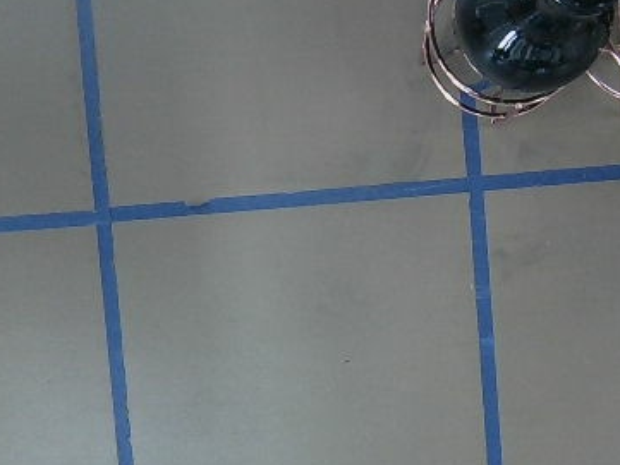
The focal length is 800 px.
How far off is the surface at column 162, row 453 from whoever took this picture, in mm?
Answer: Roughly 539 millimetres.
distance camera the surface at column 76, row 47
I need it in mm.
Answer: 537 millimetres.
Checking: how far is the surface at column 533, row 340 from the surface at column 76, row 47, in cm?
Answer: approx 35.2 centimetres
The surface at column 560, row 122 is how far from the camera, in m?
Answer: That's 0.503 metres.
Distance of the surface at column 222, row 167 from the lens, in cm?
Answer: About 52.9 centimetres from the camera.
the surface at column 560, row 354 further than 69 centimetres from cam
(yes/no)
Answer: No.
